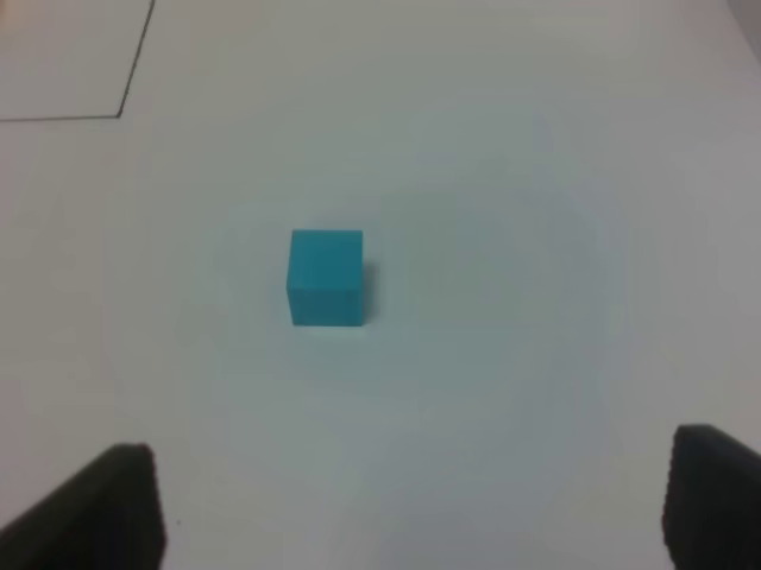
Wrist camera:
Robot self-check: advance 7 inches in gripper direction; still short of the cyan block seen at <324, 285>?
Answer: yes
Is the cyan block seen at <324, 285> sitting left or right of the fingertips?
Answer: left
